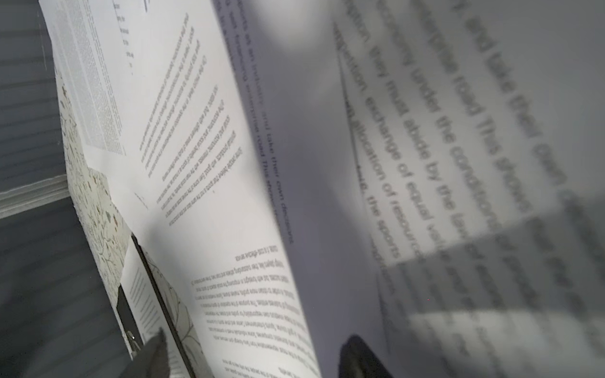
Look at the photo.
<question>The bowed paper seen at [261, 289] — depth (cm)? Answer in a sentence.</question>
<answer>That's 15.4 cm.</answer>
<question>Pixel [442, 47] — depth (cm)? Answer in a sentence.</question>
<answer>That's 6.7 cm.</answer>
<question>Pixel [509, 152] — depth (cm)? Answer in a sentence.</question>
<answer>That's 6.5 cm.</answer>
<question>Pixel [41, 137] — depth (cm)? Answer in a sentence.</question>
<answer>That's 62.7 cm.</answer>
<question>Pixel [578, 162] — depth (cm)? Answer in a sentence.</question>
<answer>That's 5.9 cm.</answer>
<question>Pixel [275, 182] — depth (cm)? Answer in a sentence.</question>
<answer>That's 12.0 cm.</answer>
